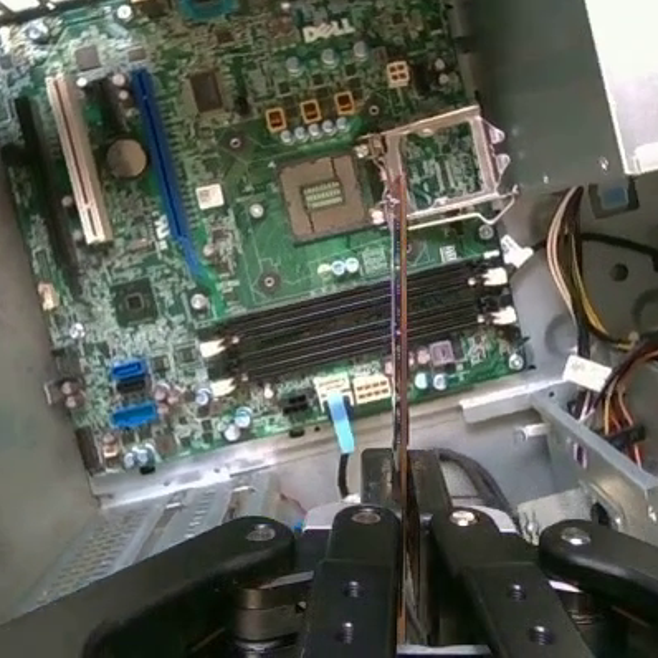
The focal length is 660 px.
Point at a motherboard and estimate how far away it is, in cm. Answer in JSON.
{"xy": [200, 152], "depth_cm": 34.5}
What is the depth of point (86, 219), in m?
0.33
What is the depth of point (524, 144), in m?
0.30
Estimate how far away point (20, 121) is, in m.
0.33
